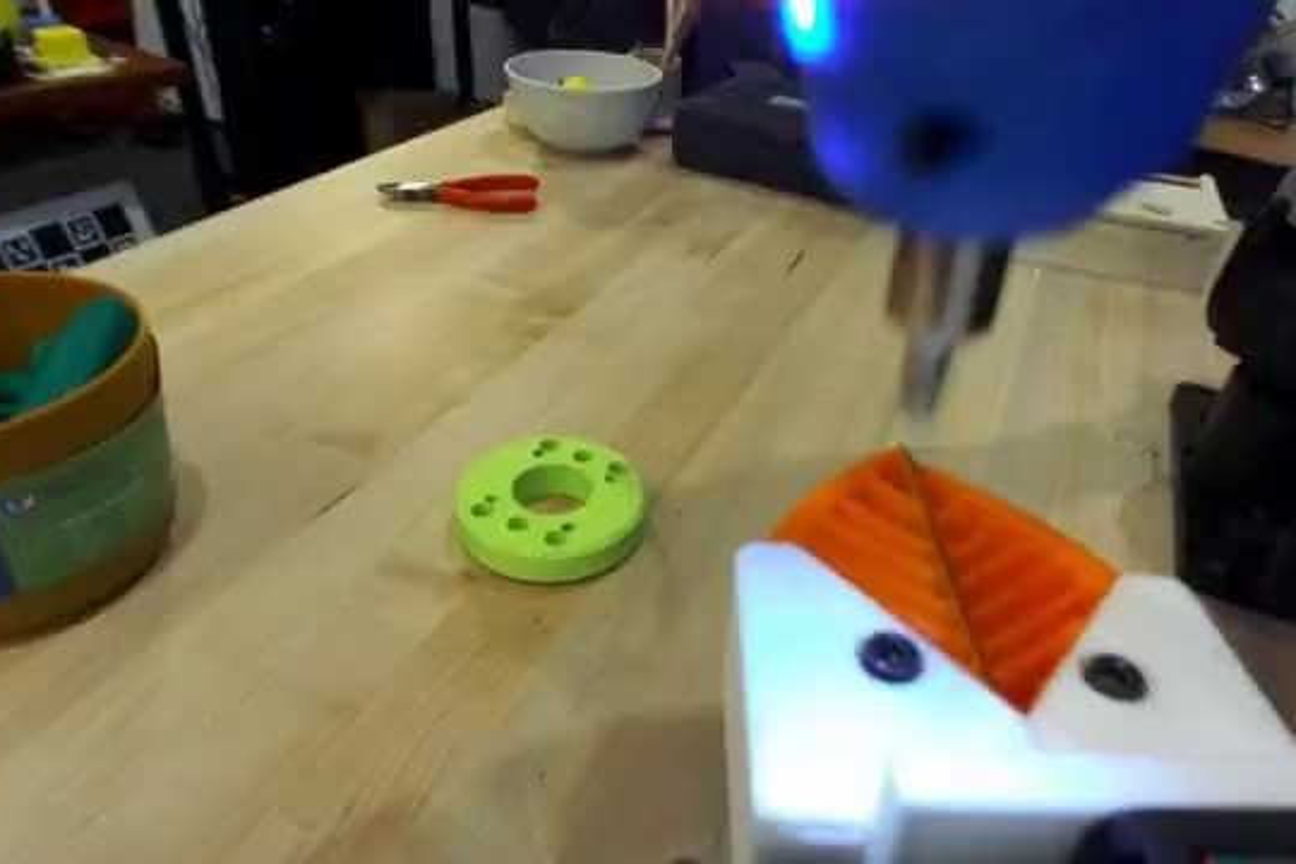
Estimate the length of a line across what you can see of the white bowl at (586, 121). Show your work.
Physical size ≈ 13.6 cm
Edge pixels: (510, 102), (654, 102)
Size in pixels = 654 - 510 = 144 px
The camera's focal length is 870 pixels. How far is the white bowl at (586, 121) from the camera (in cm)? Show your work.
Distance from the camera = focal length · physical size / size in pixels = 870 · 13.6 / 144 = 82.2 cm
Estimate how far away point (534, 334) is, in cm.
56.7
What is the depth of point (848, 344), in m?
0.586
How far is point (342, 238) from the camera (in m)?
0.662
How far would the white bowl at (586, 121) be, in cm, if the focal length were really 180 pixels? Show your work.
Distance from the camera = focal length · physical size / size in pixels = 180 · 13.6 / 144 = 17.0 cm
